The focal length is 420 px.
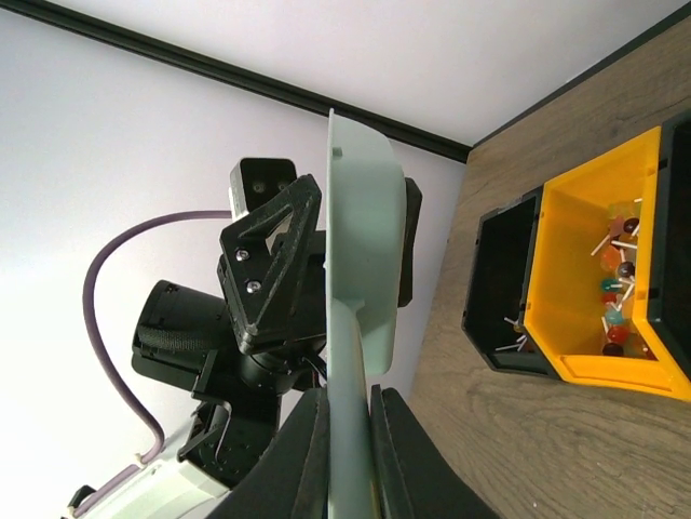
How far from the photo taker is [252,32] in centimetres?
68.5

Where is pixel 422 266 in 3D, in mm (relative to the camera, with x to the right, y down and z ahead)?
(162, 15, 863)

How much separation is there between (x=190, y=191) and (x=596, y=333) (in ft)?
2.263

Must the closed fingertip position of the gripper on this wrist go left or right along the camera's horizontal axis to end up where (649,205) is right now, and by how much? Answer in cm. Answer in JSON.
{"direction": "right", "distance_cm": 20.2}

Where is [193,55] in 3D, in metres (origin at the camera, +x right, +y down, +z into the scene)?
(-0.284, -0.387, 0.794)

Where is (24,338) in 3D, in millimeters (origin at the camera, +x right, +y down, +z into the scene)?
(-549, 137, 717)

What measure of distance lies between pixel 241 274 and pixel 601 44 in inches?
20.94

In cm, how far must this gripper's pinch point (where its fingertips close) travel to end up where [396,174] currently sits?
7.4

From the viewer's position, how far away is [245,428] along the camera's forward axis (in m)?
0.313

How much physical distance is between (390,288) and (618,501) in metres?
0.328

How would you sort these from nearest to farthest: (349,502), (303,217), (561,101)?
1. (349,502)
2. (303,217)
3. (561,101)

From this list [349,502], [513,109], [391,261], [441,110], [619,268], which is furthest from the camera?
[441,110]

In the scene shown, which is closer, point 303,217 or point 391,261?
point 391,261

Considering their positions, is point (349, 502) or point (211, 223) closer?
point (349, 502)

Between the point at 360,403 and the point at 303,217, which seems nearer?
the point at 360,403

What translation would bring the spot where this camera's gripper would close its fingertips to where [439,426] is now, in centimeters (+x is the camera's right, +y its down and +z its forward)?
(14.5, 21.9, 54.2)

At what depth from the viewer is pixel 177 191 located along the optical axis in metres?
0.787

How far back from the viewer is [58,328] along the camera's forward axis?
728 mm

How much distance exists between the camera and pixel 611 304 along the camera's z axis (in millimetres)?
361

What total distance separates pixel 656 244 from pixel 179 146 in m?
0.762

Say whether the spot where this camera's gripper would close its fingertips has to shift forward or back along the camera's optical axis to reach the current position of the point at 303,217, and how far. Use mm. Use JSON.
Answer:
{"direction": "forward", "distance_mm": 99}

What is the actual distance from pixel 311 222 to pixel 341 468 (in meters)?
0.133

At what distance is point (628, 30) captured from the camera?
470mm

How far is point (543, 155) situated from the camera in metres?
0.569

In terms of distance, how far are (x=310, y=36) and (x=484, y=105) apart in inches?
12.02

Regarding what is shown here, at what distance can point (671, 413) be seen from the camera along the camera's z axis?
306mm

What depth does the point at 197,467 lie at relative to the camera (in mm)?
325
